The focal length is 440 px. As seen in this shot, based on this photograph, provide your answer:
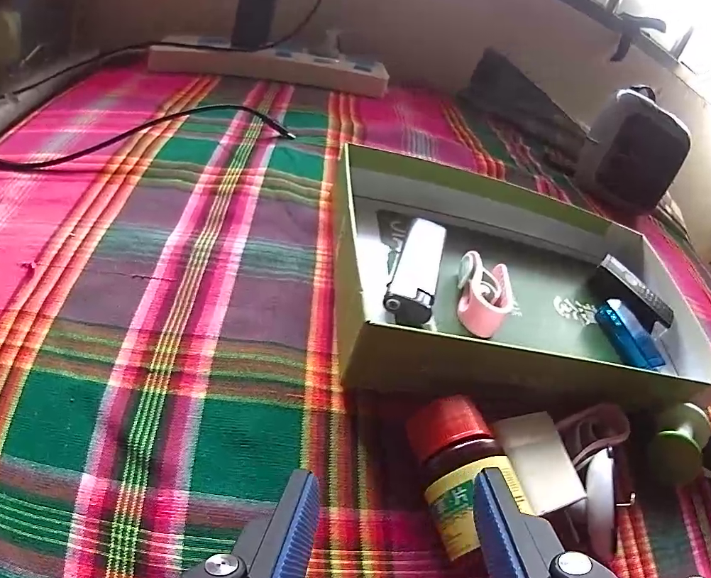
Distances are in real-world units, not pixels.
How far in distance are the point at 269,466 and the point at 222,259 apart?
10.4 cm

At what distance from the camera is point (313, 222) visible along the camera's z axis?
24.0 centimetres

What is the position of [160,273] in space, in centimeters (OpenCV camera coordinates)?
(-8.9, -1.0, 18.8)

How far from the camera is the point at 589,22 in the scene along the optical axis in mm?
455

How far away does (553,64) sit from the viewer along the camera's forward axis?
19.74 inches

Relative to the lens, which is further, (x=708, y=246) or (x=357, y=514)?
(x=708, y=246)

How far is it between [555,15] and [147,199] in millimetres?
540

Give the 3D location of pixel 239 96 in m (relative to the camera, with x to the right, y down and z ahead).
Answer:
(-0.106, -0.177, 0.363)

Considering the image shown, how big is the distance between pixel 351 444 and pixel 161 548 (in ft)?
0.251

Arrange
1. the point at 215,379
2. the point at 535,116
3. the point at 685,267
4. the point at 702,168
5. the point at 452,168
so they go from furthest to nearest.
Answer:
1. the point at 702,168
2. the point at 535,116
3. the point at 685,267
4. the point at 452,168
5. the point at 215,379

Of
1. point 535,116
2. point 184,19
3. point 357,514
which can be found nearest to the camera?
point 357,514

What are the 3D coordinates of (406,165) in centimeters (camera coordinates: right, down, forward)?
(3.0, -7.6, 25.7)

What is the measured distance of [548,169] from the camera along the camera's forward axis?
446 mm

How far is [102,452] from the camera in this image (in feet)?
0.407

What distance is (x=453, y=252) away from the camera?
25.2cm

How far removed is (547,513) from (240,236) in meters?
0.189

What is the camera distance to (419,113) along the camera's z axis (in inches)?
17.33

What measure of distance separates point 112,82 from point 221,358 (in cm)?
35.6

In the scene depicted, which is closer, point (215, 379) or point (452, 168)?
point (215, 379)

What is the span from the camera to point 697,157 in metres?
0.564

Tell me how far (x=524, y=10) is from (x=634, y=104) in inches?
8.25

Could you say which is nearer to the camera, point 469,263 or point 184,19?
point 469,263

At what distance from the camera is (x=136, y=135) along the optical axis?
0.900 feet
